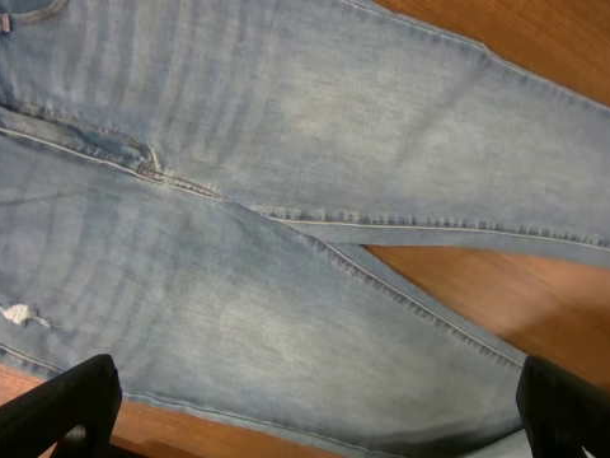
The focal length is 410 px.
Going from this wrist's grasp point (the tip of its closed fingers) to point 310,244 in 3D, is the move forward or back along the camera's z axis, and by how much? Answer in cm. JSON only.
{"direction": "forward", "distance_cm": 30.7}

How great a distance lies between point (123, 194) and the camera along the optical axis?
1.232 feet

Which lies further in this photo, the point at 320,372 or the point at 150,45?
the point at 320,372

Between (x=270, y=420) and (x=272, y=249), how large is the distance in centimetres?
17.9

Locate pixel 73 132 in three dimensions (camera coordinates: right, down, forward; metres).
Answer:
(-0.200, -0.083, 0.363)

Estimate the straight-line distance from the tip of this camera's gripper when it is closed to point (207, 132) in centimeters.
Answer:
31.9

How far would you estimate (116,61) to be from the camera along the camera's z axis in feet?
1.178

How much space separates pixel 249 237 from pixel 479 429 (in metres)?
0.340

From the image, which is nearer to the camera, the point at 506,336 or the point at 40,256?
the point at 40,256

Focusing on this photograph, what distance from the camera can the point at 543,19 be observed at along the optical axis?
399 mm

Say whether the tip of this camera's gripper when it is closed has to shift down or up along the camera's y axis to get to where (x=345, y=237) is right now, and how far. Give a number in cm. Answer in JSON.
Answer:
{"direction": "up", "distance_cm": 2.6}

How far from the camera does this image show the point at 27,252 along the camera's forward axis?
1.210 feet

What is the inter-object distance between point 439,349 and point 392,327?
0.201ft

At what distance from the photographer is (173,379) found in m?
0.406

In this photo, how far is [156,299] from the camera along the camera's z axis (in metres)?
0.392

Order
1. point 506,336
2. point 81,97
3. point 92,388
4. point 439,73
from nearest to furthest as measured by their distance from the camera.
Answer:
point 92,388 → point 81,97 → point 439,73 → point 506,336

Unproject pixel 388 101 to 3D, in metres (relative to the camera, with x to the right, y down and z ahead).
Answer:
(0.080, -0.122, 0.392)

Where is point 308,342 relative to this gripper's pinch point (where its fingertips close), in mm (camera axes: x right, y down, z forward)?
(1, 81, 323)

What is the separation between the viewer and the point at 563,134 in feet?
1.375

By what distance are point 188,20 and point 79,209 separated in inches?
7.50

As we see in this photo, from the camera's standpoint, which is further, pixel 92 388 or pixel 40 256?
pixel 40 256

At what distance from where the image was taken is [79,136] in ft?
1.195

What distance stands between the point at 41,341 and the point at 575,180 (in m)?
0.554

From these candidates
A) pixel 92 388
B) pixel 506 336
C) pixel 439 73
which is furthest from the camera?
pixel 506 336

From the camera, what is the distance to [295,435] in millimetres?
429

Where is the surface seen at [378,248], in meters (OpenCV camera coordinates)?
(0.074, 0.020, 0.413)

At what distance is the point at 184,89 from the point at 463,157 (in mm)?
274
